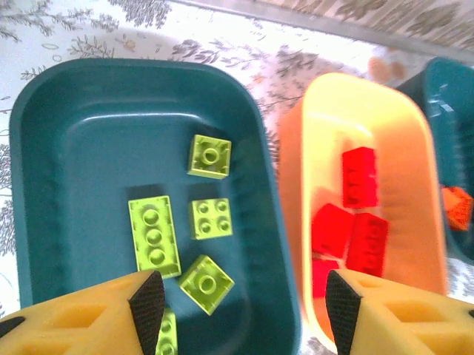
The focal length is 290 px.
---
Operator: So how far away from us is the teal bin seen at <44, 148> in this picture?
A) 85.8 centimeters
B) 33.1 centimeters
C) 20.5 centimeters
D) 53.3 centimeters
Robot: C) 20.5 centimeters
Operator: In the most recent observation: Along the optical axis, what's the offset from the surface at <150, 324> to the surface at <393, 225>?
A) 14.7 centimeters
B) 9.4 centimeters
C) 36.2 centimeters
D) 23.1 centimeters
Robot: D) 23.1 centimeters
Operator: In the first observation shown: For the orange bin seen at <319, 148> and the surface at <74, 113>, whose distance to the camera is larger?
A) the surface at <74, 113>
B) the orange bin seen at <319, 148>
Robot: B) the orange bin seen at <319, 148>
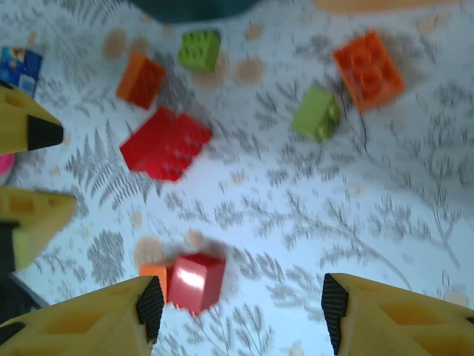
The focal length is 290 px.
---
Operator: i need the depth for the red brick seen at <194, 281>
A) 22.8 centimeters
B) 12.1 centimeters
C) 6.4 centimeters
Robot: A) 22.8 centimeters
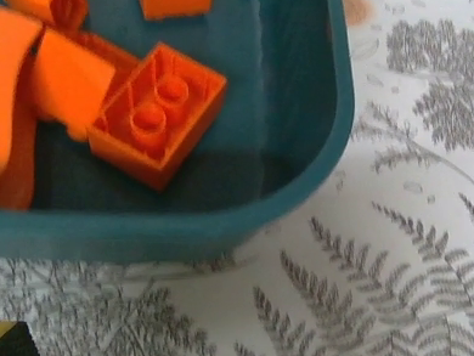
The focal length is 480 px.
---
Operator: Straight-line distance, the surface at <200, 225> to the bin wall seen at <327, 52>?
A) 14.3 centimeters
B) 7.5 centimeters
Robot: B) 7.5 centimeters
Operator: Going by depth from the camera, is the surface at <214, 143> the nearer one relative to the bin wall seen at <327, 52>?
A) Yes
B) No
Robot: B) No
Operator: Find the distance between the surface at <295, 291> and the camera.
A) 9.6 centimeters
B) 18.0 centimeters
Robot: B) 18.0 centimeters
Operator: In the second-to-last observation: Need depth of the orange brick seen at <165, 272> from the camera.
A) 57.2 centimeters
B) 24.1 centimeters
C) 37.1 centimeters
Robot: B) 24.1 centimeters
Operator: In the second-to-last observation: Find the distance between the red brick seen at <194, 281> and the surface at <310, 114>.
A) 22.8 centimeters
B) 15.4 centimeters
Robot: B) 15.4 centimeters
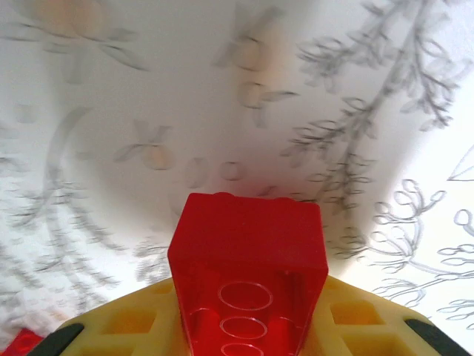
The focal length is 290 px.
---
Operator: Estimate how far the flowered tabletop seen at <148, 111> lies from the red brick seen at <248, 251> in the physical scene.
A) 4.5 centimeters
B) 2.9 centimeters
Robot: A) 4.5 centimeters
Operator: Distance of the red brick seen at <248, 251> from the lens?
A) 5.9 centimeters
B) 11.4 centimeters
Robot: A) 5.9 centimeters
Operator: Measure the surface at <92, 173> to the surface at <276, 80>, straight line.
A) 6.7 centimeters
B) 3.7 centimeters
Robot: A) 6.7 centimeters
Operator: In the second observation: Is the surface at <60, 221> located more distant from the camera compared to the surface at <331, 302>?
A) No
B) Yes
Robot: B) Yes
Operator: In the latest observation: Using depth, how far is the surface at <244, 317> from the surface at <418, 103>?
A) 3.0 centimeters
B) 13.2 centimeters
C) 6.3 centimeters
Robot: C) 6.3 centimeters
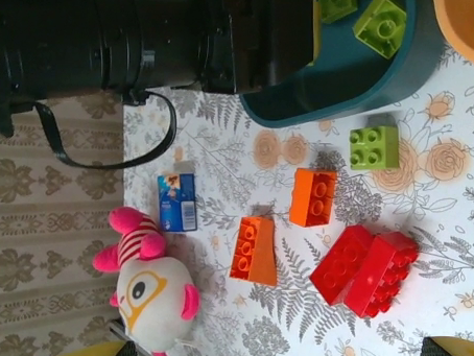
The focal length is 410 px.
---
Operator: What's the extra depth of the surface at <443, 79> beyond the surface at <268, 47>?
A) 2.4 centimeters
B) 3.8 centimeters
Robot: B) 3.8 centimeters
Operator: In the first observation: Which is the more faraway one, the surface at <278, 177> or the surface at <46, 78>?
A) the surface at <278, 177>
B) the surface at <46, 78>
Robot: A) the surface at <278, 177>
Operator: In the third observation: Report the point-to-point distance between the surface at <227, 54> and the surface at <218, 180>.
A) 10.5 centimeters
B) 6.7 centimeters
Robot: B) 6.7 centimeters
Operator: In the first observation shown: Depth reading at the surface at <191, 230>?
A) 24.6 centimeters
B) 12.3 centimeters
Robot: A) 24.6 centimeters
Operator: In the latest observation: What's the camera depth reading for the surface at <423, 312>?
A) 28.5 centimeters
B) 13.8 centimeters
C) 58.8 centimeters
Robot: A) 28.5 centimeters
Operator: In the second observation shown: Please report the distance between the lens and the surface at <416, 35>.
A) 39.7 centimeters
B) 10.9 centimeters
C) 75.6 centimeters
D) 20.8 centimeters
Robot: D) 20.8 centimeters
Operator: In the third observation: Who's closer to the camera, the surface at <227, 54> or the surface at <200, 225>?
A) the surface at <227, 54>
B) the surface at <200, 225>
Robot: B) the surface at <200, 225>
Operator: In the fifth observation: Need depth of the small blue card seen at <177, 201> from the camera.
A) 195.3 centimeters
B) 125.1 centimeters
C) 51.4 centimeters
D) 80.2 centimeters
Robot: C) 51.4 centimeters
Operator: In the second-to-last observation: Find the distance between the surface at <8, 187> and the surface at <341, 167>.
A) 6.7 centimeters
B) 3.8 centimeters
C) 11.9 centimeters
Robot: C) 11.9 centimeters
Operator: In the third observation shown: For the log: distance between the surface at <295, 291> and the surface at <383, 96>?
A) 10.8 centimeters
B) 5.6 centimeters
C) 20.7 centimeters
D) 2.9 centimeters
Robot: A) 10.8 centimeters
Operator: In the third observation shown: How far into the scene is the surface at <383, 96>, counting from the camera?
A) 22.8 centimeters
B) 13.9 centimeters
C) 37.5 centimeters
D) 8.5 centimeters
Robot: A) 22.8 centimeters
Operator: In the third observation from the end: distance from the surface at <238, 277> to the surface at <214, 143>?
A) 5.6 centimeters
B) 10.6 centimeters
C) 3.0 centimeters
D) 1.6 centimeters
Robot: A) 5.6 centimeters
